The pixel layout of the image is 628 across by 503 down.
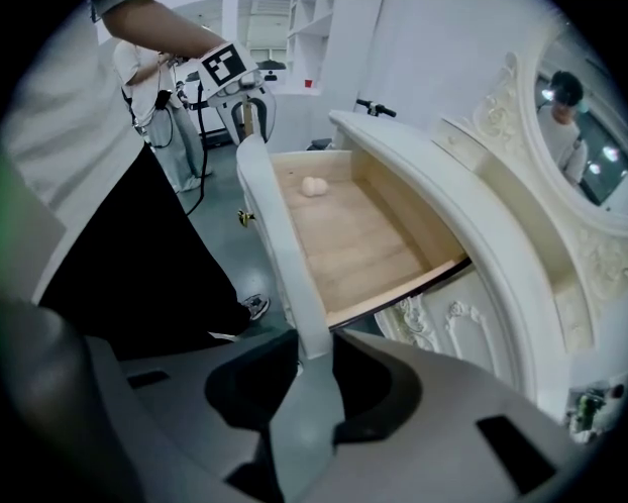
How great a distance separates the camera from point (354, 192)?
1.129ft

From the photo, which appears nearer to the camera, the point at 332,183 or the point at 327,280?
the point at 327,280

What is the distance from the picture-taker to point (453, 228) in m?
0.155

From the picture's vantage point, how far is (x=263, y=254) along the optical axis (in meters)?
0.961

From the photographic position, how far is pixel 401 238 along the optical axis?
0.940 feet

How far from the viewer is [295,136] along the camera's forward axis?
2.685 feet

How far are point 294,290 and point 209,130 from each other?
251.3 cm

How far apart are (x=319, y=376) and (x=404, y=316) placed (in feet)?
2.113

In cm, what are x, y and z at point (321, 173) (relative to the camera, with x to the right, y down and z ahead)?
(1.7, -17.9, 32.6)

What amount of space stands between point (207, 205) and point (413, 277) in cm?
149.2

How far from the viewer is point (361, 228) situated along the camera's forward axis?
0.944 feet

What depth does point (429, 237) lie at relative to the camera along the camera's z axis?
255mm

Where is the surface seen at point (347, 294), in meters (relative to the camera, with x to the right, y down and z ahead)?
(0.050, 0.063, 0.217)

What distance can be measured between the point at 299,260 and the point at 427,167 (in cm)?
25.1

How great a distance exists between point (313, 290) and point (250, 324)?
797 millimetres

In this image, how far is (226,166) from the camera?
1.455m

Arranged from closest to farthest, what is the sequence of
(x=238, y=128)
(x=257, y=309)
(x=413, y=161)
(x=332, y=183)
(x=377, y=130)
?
(x=413, y=161), (x=238, y=128), (x=377, y=130), (x=332, y=183), (x=257, y=309)

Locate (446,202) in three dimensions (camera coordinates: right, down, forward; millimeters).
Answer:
(172, -65, 155)

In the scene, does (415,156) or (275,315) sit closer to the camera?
(415,156)

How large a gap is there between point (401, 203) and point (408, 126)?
36.2 cm

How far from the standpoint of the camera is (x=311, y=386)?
0.624m

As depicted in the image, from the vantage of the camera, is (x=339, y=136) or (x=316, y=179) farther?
(x=339, y=136)

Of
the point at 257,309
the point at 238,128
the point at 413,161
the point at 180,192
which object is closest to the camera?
the point at 413,161
